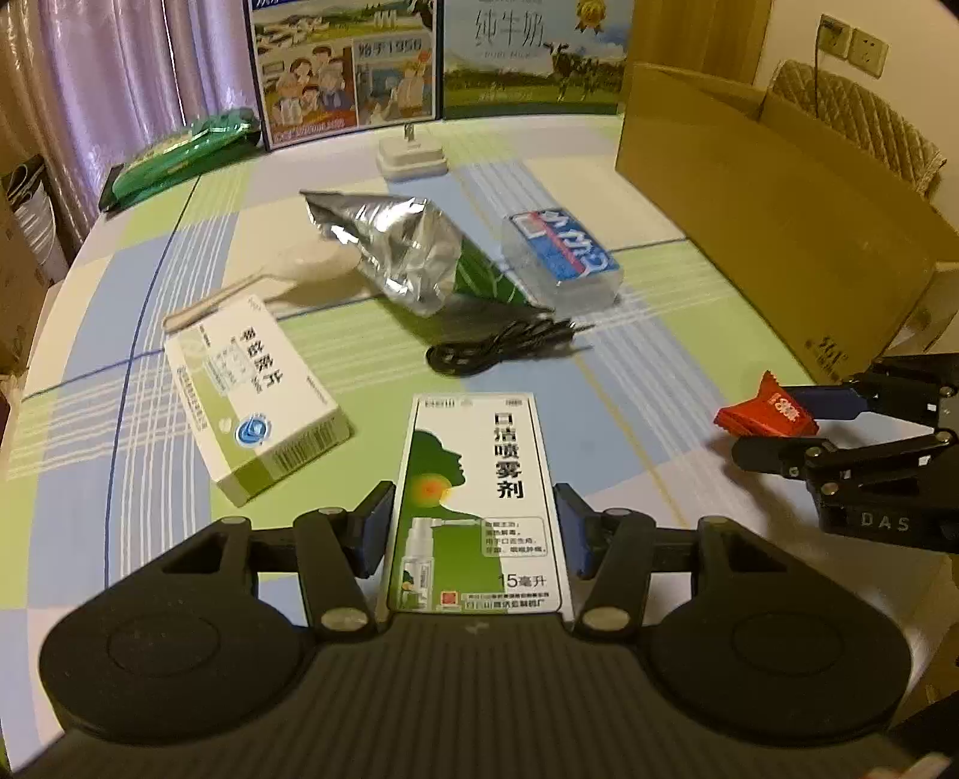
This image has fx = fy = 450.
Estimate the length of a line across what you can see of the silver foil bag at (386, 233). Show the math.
Real size ≈ 5.7 cm
Edges: (360, 261), (421, 198)
Apparent size = sqrt((421 - 360)^2 + (261 - 198)^2) = 88 px
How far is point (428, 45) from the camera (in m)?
0.419
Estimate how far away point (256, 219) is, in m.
0.353
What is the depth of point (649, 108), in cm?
34.1
